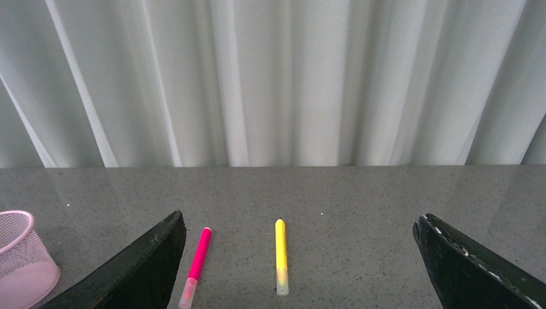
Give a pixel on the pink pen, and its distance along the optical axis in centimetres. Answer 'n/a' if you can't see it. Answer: (x=196, y=264), 37.9 cm
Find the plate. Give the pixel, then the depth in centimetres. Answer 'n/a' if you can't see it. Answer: n/a
